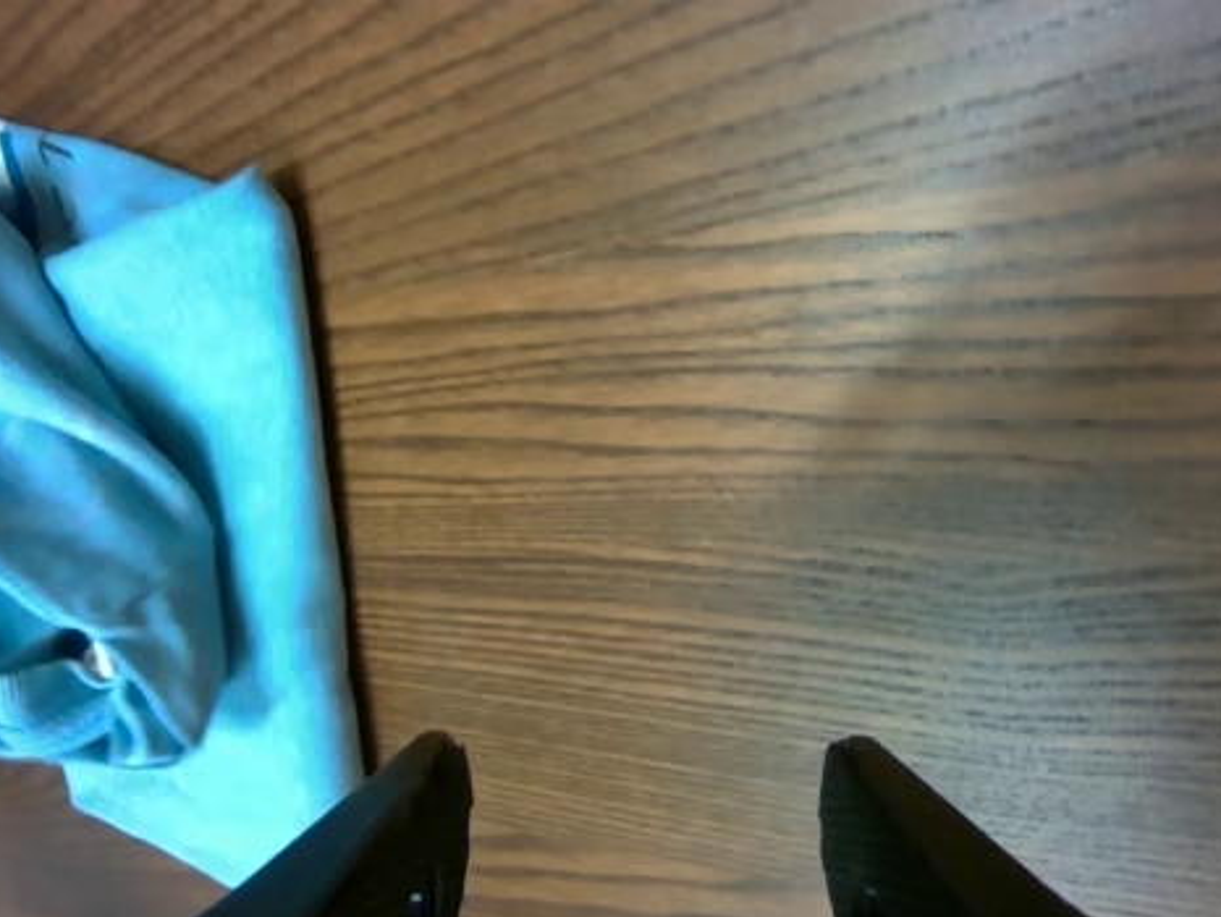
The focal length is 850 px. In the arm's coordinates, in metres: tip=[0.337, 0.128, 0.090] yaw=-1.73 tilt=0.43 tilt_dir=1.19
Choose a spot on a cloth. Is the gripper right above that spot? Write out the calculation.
Cloth: at (77, 577)
Spot straight below the gripper: (834, 492)
Offset right in the image ≈ -0.180 m
Offset up in the image ≈ -0.034 m
Image right, in the arm's axes = (cos(yaw), sin(yaw)) = (cos(-1.73), sin(-1.73)) = (-0.159, -0.987)
Image up, in the arm's axes = (-sin(yaw), cos(yaw)) = (0.987, -0.159)
Move = offset right × image right + offset up × image up = -0.180 × (-0.159, -0.987) + (-0.034) × (0.987, -0.159) = (-0.005, 0.183) m
Goal = tip + move = (0.337, 0.128) + (-0.005, 0.183) = (0.332, 0.311) m
Length of the move = √((-0.005)² + 0.183²) = 0.183 m
Lined up (within 0.02 m)? 0.183 ≥ 0.02, so no
